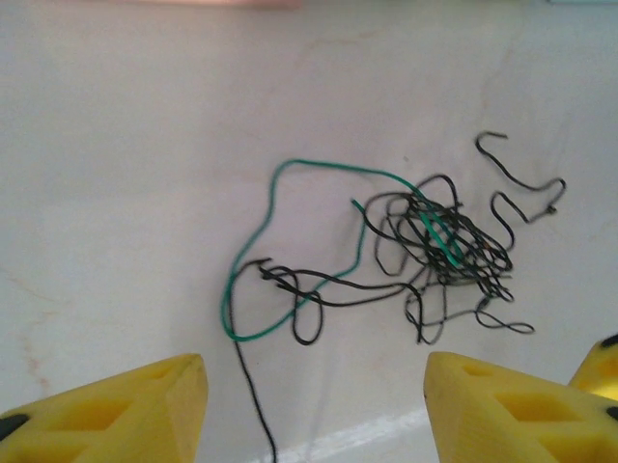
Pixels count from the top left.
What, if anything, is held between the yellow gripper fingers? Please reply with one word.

Nothing

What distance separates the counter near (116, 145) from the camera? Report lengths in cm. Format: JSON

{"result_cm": 24.5}

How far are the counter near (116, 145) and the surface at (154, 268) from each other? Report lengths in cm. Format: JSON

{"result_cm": 8.4}

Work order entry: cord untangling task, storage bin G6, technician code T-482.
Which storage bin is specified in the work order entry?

Storage bin G6

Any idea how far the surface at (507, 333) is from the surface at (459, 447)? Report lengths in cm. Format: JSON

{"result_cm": 25.8}

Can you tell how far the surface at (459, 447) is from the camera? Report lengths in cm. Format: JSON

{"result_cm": 7.5}

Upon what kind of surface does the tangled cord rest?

The tangled cord rests on a pale, whitish flat surface.

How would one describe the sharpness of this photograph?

The image is somewhat soft and grainy, with limited fine detail.

